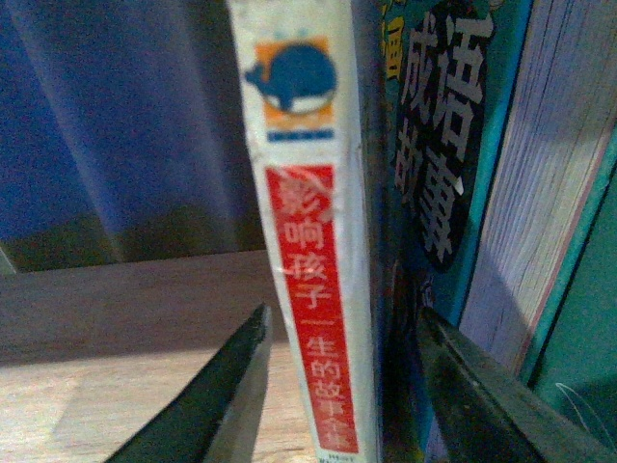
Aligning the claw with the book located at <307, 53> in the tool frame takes 0.4 in to the left and 2.6 in up.
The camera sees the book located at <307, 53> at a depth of 2.0 in.
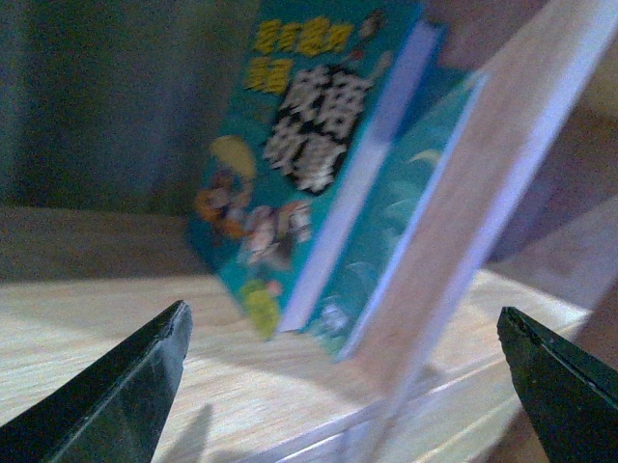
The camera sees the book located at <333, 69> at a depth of 10.5 in.
